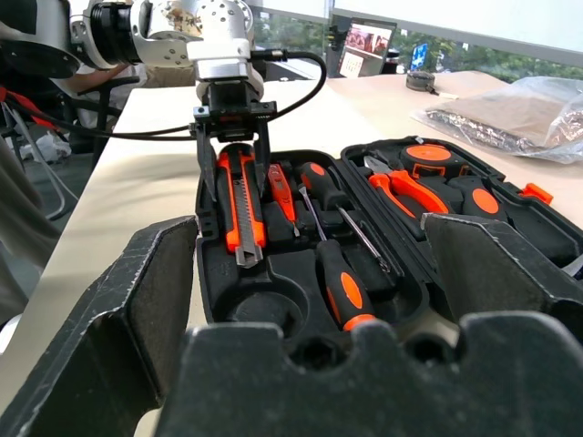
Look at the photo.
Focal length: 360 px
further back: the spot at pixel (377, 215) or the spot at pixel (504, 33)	The spot at pixel (504, 33).
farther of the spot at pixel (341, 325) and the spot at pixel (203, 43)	The spot at pixel (203, 43).
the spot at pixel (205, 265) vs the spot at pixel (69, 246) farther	The spot at pixel (69, 246).
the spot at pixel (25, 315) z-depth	24.9 cm.
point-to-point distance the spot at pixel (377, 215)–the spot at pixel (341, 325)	11.1 cm.
